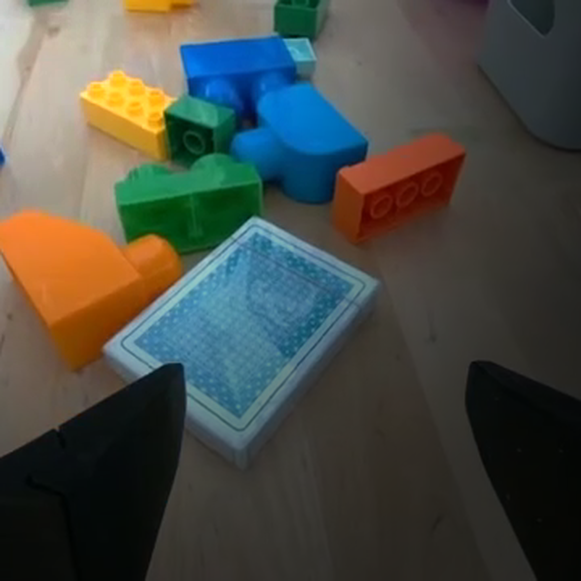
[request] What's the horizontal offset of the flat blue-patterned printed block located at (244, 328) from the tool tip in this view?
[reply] Left: 0.9 in.
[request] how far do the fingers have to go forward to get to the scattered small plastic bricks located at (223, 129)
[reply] About 7.3 in.
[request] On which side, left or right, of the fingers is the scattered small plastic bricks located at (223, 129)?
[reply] Left.
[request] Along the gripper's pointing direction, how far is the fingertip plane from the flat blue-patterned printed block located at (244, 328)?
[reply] About 3.3 in.
